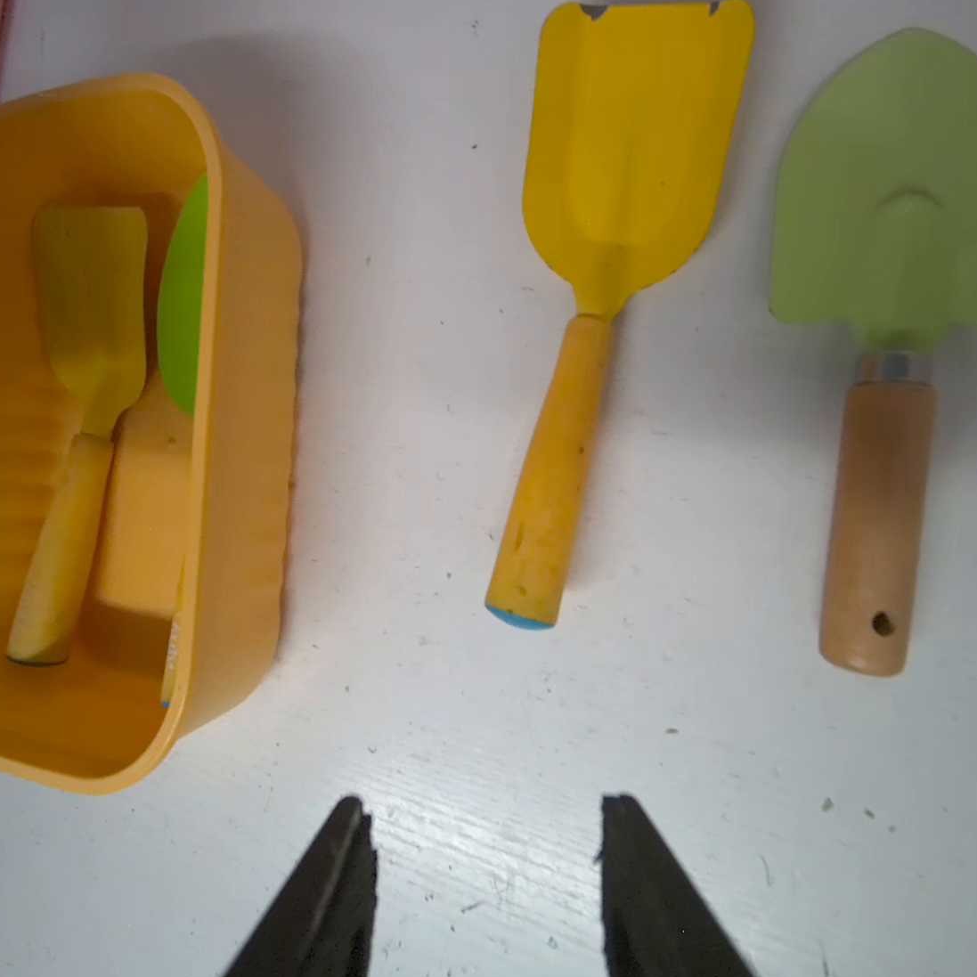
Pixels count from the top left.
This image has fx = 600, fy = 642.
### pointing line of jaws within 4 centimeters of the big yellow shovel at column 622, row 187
no

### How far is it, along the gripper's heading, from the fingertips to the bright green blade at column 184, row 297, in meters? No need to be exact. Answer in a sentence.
The along-axis distance from the fingertips to the bright green blade at column 184, row 297 works out to 0.20 meters.

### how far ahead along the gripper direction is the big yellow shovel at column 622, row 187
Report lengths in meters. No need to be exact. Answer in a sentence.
Looking down the gripper's axis, the fingertips are behind the big yellow shovel at column 622, row 187 by 0.17 meters.

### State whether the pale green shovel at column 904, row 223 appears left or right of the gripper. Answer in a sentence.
The side of the gripper that the pale green shovel at column 904, row 223 is on is the right.

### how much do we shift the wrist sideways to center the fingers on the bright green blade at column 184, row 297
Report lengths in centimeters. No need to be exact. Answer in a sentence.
The left/right displacement of the bright green blade at column 184, row 297 relative to the tool tip is 13 centimeters to the left.

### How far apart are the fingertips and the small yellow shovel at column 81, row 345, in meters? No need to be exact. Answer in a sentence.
Right now, the small yellow shovel at column 81, row 345 is 0.29 meters from the gripper tips.

